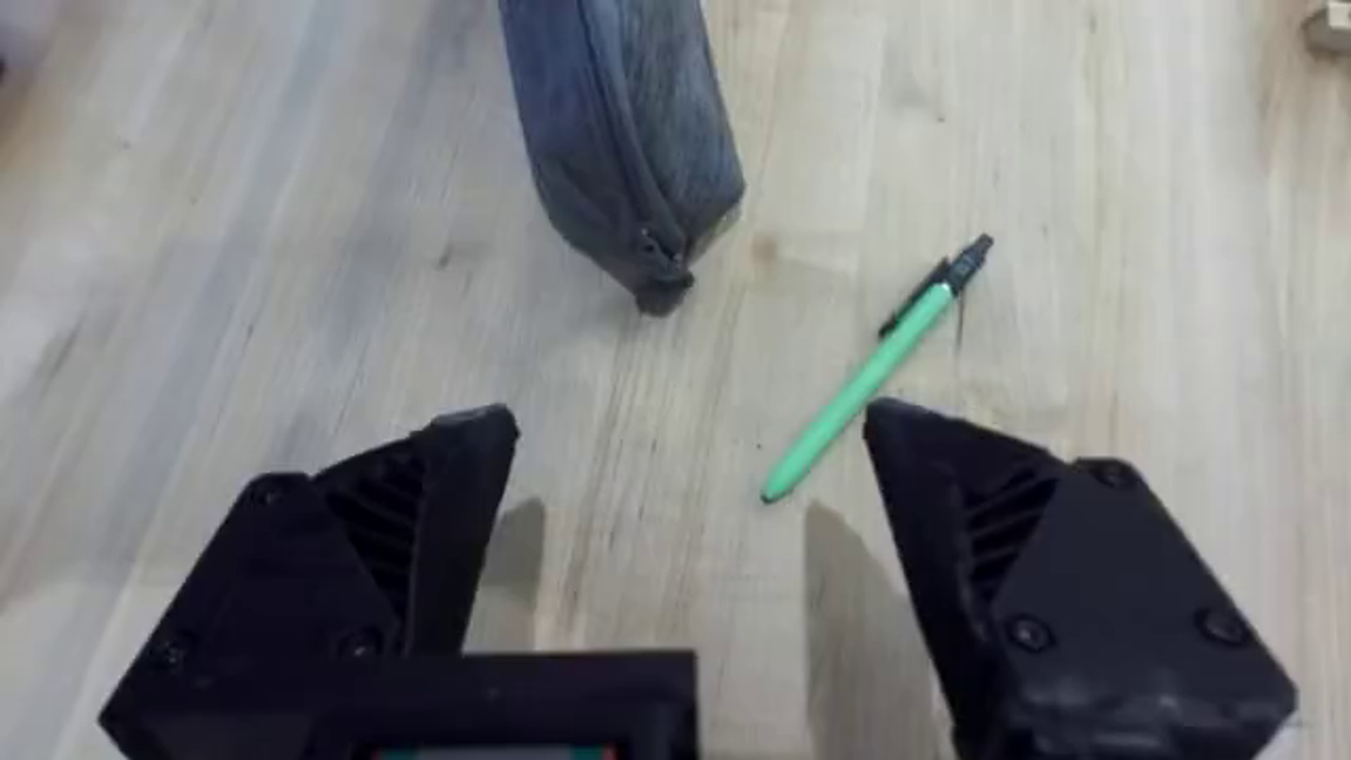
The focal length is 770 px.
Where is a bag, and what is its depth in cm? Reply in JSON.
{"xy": [615, 115], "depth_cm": 24.5}
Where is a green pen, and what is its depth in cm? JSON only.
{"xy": [870, 376], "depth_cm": 29.8}
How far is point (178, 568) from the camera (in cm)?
26.3
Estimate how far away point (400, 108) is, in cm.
32.8
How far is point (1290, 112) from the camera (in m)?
0.36
